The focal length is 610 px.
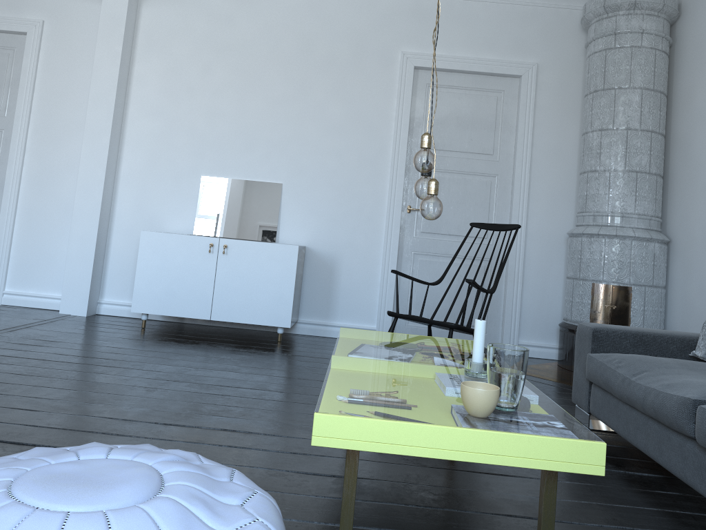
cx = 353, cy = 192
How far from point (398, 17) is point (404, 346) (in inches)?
136

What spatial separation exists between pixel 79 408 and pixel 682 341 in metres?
2.71

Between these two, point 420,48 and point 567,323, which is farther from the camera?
point 420,48

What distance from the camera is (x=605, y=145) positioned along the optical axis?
180 inches

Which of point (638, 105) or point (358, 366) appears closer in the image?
point (638, 105)

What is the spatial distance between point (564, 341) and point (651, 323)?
2.05ft

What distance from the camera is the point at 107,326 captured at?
455cm

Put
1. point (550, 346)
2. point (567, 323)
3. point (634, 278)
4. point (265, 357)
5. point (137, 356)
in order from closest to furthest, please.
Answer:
point (137, 356) → point (265, 357) → point (634, 278) → point (567, 323) → point (550, 346)

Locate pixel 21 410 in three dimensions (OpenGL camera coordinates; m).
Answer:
(-1.29, -0.85, -2.36)

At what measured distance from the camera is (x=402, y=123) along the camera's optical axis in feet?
17.0

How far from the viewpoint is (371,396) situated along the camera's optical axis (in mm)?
7488

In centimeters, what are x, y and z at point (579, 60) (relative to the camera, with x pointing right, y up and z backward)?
(195, 114, -522)

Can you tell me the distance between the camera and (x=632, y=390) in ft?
7.75

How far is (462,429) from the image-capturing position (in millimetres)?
1244

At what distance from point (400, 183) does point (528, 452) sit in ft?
12.9

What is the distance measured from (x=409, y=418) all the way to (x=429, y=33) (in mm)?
5100

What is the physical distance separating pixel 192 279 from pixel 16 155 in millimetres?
2055

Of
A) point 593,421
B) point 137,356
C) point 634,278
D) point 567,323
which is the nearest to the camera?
point 593,421

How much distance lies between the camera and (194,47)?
5.29 m

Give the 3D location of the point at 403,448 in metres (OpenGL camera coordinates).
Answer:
(0.10, -0.52, -1.24)

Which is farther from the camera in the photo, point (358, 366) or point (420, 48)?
point (358, 366)

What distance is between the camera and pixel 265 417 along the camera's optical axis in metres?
2.58

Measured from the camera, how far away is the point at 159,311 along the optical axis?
14.9 ft
